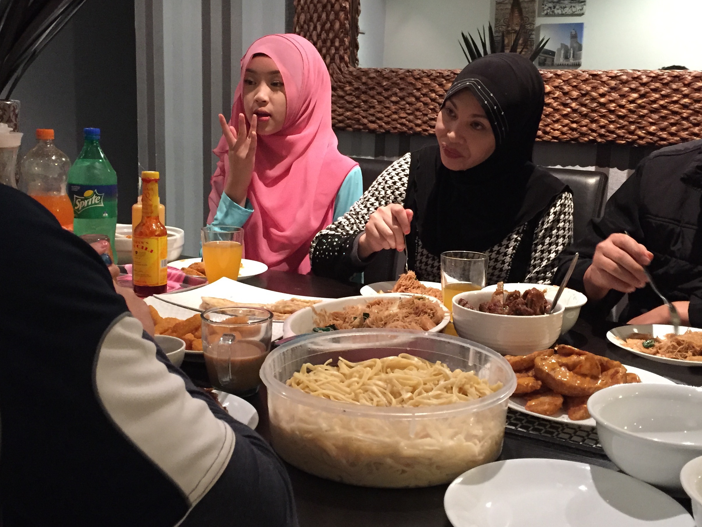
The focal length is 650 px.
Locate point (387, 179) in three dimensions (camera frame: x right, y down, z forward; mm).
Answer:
(125, -284, 2199)

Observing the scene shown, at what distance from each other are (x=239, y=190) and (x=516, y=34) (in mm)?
1293

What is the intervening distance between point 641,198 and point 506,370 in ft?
3.99

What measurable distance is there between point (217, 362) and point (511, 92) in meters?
1.31

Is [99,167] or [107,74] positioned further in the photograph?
[107,74]

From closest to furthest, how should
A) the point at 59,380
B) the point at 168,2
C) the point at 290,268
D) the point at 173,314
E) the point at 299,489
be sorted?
the point at 59,380 < the point at 299,489 < the point at 173,314 < the point at 290,268 < the point at 168,2

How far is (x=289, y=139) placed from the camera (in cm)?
260

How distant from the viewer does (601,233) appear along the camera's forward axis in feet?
5.97

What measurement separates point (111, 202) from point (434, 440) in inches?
50.0

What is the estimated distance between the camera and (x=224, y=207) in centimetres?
241

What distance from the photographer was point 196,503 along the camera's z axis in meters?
0.55

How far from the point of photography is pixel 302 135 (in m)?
2.60

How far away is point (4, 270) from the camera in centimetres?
48

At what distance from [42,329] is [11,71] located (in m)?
1.55

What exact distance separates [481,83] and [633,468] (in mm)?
1369

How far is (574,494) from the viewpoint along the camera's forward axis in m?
0.72

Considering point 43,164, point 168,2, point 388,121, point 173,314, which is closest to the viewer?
point 173,314

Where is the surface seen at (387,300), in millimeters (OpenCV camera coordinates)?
(74, 73, 1302)

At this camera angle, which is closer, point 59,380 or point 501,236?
point 59,380

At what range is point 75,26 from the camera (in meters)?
3.48

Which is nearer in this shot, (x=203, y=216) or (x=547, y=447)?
(x=547, y=447)

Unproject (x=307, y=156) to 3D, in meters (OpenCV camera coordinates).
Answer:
(-0.17, -0.43, 2.59)

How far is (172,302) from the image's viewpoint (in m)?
1.45
